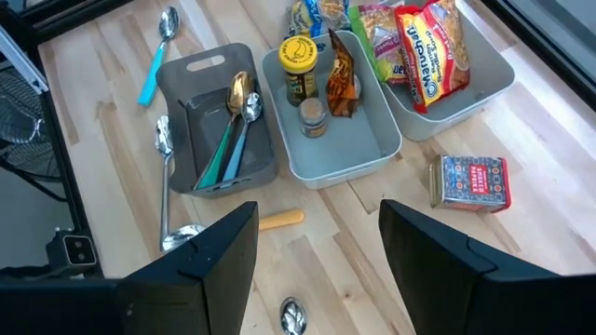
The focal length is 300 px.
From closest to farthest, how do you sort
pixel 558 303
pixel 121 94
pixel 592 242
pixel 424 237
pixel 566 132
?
pixel 558 303 < pixel 424 237 < pixel 592 242 < pixel 566 132 < pixel 121 94

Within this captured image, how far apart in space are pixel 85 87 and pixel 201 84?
0.224 m

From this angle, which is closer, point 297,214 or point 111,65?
point 297,214

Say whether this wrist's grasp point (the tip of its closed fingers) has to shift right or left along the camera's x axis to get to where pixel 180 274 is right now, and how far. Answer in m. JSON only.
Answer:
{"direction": "left", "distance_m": 0.033}

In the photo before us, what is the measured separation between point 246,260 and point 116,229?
43.2cm

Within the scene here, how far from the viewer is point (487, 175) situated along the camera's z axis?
0.371m

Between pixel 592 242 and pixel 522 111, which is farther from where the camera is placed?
pixel 522 111

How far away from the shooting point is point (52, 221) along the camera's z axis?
4.310ft

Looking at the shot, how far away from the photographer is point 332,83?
0.419 meters

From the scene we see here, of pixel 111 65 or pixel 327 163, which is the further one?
pixel 111 65

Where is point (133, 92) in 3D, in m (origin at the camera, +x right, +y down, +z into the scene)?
(-0.275, -0.122, 0.510)

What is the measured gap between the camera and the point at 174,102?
0.462m

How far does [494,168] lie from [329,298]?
261mm

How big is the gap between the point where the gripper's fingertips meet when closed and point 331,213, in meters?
0.314

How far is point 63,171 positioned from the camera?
474 millimetres

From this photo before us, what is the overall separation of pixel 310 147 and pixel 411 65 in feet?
0.568

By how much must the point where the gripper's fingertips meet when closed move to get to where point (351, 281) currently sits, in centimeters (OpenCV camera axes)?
(6.1, 13.1, 27.9)

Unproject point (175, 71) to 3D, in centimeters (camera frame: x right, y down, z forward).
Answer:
(-17.4, -13.5, 43.6)

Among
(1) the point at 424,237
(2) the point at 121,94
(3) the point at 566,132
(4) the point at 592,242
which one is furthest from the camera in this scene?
(2) the point at 121,94

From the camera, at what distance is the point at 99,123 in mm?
496

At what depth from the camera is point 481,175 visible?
1.219 feet

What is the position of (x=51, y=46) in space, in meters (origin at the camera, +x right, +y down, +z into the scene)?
(-0.454, -0.219, 0.558)

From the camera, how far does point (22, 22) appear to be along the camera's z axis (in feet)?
1.729

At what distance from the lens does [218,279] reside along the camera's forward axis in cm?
6.6

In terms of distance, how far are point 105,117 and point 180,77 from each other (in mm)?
160

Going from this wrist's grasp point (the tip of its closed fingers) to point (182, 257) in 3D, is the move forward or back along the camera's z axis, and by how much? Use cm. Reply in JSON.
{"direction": "back", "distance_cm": 4.4}

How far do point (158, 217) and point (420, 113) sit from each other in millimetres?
408
